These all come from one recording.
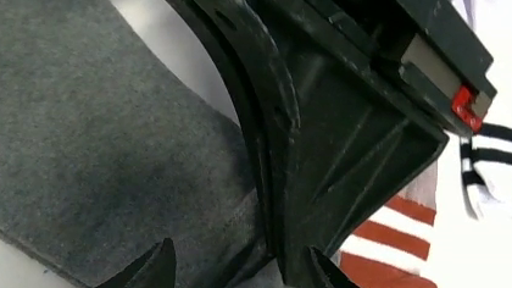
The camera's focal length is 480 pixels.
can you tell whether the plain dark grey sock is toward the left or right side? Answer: left
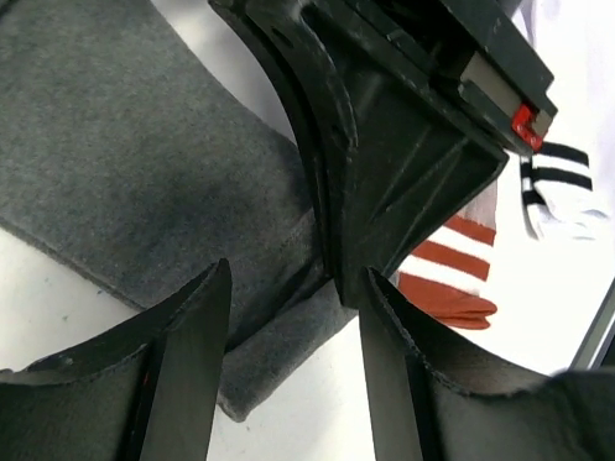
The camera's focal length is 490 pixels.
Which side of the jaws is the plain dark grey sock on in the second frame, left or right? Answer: left
